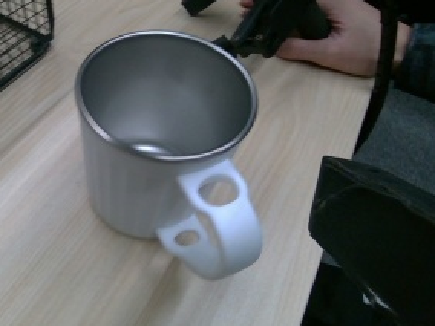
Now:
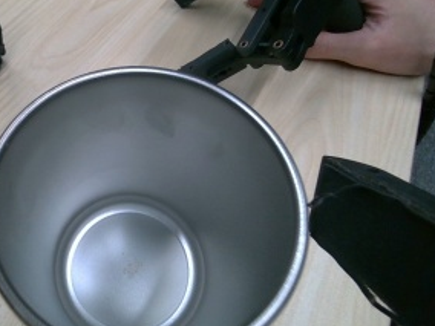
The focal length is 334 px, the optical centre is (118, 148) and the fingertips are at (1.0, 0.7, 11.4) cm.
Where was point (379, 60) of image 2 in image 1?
[338, 61]
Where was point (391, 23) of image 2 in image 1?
[347, 34]
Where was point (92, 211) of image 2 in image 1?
[124, 144]
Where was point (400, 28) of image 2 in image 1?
[354, 38]
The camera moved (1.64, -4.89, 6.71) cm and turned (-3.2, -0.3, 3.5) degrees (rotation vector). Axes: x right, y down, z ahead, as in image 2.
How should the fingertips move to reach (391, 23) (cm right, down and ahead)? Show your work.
In image 1: (347, 34)
Lens distortion: small
Without the rotation = (347, 34) rotated by (3.2, 0.3, -3.5) degrees = (347, -2)
Disparity in x = 347 - 391 = -44 px
Pixels from centre = 347 - 118 = 229 px
Depth = (focal length × move right - pixels from centre × move ahead) / disparity = (334 × 1.64 - 229 × 6.71) / (-44) = (547.76 - 1536.59) / (-44) = -988.83 / (-44) = 22.5 cm
Right of the camera ≈ 18.6 cm
Down from the camera ≈ -8.5 cm
Offset = (right, down, depth) - fingertips = (18.6, -8.5, 22.5) - (1.0, 0.7, 11.4) = (17.6, -9.2, 11.1) cm
Would closing now pinch that exact spot? no
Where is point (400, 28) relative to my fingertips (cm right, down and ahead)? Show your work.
In image 1: (354, 38)
Lens distortion: small
Without the rotation = (354, 38) rotated by (3.2, 0.3, -3.5) degrees = (354, 2)
Disparity in x = 354 - 400 = -46 px
Pixels from centre = 354 - 118 = 236 px
Depth = (focal length × move right - pixels from centre × move ahead) / disparity = (334 × 1.64 - 236 × 6.71) / (-46) = (547.76 - 1583.56) / (-46) = -1035.8 / (-46) = 22.5 cm
Right of the camera ≈ 19.3 cm
Down from the camera ≈ -8.2 cm
Offset = (right, down, depth) - fingertips = (19.3, -8.2, 22.5) - (1.0, 0.7, 11.4) = (18.3, -8.9, 11.1) cm
Would closing now pinch that exact spot? no
